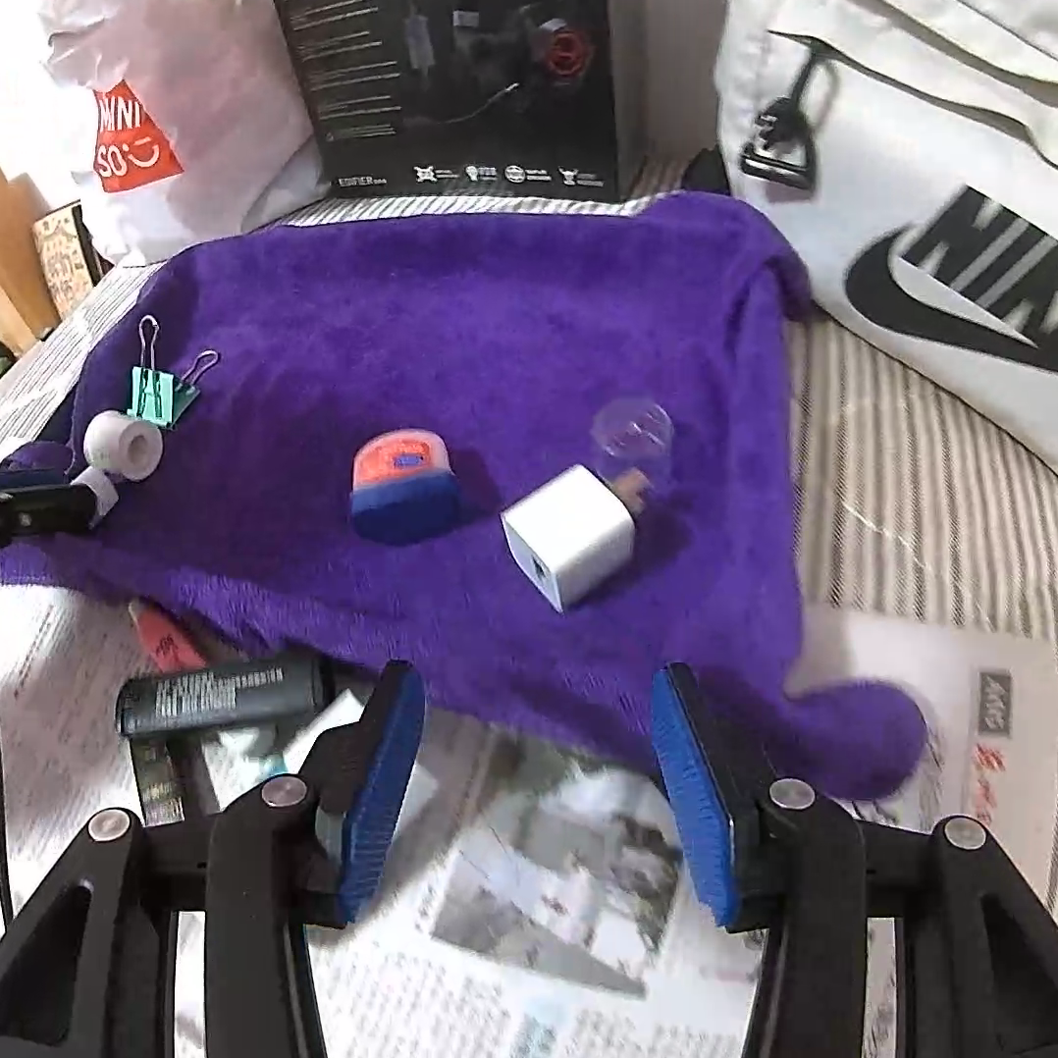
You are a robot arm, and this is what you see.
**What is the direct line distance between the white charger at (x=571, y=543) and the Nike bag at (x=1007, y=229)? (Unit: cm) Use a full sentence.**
In the real scene, the white charger at (x=571, y=543) and the Nike bag at (x=1007, y=229) are separated by 19.2 centimeters, point to point.

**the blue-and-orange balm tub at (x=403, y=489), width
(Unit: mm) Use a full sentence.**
A gripper closing on the blue-and-orange balm tub at (x=403, y=489) needs an opening of about 36 millimeters.

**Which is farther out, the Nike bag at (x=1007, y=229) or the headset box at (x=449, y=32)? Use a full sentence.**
Depth comparison of the Nike bag at (x=1007, y=229) and the headset box at (x=449, y=32): the farther is the headset box.

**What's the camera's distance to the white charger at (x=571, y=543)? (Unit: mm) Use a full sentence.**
The estimated depth of the white charger at (x=571, y=543) from the camera is 165 millimeters.

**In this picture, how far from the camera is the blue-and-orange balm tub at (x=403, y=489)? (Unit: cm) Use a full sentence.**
Seen from the camera, the blue-and-orange balm tub at (x=403, y=489) lies at a depth of 19.0 centimeters.

